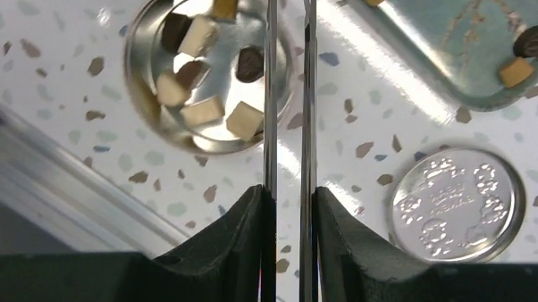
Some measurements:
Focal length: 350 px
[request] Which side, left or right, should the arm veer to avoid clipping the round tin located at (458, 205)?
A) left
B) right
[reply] A
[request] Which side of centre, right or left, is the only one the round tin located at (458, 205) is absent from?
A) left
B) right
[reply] A
